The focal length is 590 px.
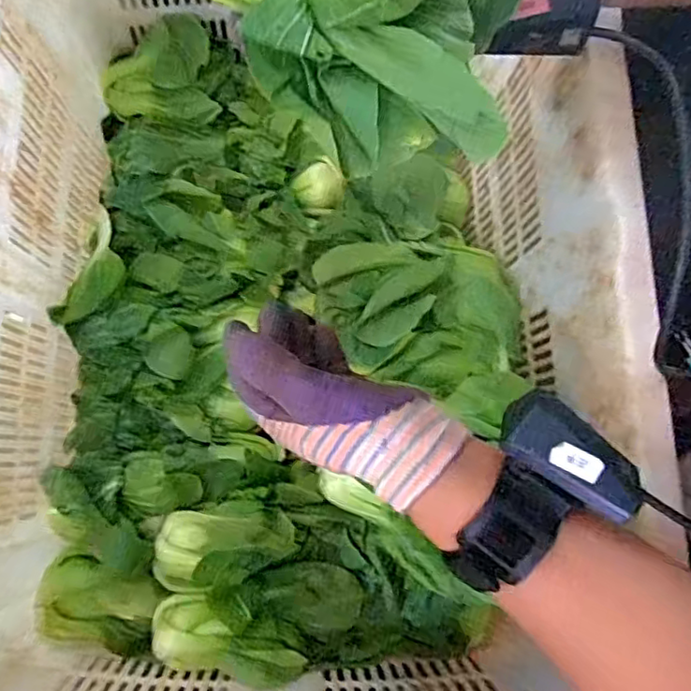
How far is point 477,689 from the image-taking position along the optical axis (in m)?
0.46

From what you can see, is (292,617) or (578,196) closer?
(578,196)

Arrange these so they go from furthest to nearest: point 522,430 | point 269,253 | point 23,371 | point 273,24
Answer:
point 269,253 → point 23,371 → point 522,430 → point 273,24

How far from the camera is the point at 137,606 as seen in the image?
0.48 meters

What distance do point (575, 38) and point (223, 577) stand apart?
42.6cm

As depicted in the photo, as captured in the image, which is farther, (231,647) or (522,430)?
(231,647)

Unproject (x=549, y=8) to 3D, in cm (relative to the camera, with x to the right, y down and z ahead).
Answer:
(11.2, -18.9, 34.1)

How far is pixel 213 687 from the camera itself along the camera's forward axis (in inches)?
17.71

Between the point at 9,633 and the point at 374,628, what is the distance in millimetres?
289

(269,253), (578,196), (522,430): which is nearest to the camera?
(522,430)

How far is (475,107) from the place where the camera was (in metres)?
0.28

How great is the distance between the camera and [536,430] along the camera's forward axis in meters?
0.30

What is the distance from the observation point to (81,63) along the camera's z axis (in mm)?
572

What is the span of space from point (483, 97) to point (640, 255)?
16.8 cm

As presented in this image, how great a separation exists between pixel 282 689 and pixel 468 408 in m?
0.26

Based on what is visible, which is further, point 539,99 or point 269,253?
point 269,253

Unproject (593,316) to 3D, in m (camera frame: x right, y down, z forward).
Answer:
(0.163, -0.019, 0.412)

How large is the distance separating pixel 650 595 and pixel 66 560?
42.8 cm

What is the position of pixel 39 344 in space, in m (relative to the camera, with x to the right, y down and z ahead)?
(-0.277, -0.001, 0.509)

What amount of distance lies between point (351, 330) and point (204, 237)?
16.6cm

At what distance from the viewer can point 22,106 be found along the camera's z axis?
1.564ft

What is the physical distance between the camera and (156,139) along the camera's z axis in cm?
63.0

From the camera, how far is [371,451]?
307 mm
